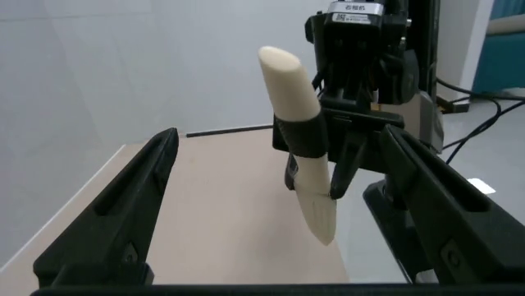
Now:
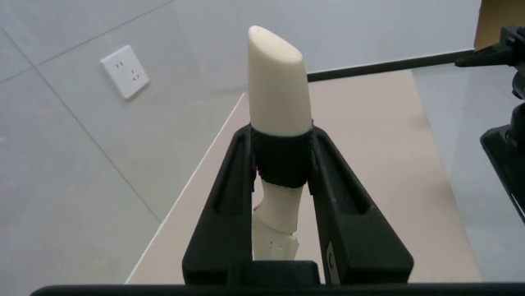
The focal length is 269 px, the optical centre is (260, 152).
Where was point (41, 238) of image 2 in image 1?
out of view
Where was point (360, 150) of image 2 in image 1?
[239, 211]
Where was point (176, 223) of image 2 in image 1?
out of view
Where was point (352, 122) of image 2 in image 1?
[234, 179]
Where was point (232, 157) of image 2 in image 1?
on the gripper
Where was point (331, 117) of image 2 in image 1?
[213, 174]
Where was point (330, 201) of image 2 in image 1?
on the gripper
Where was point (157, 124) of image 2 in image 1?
out of view
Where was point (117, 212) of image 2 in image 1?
out of view
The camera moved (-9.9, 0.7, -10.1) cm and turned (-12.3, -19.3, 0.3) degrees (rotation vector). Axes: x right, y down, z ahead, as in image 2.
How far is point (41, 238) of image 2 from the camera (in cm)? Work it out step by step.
Same point in image 1: out of view, so can't triangulate
Depth ≈ 40.1 cm
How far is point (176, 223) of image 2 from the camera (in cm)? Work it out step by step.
Same point in image 1: out of view, so can't triangulate
Depth ≈ 63.5 cm
